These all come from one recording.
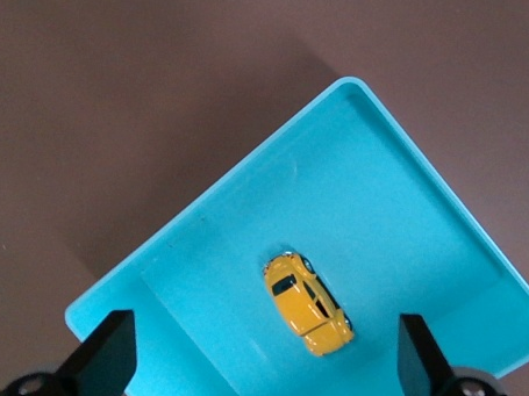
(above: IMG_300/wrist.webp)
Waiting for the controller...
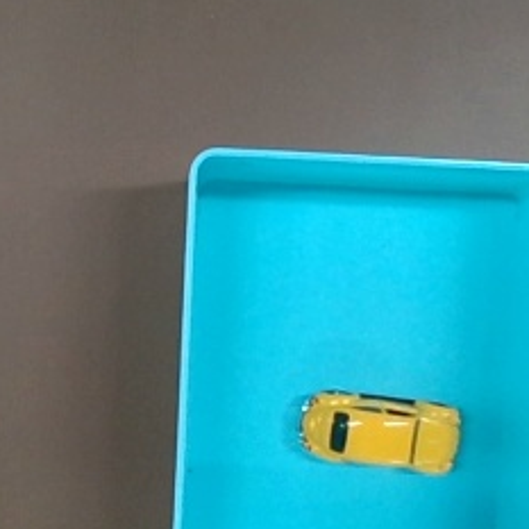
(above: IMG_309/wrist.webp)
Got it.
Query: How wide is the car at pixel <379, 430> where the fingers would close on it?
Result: 4.5 cm
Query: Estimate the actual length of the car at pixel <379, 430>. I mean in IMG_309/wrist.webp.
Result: I'd guess 10.4 cm.
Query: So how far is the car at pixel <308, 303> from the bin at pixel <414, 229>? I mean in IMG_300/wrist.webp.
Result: Roughly 11.9 cm in a straight line.
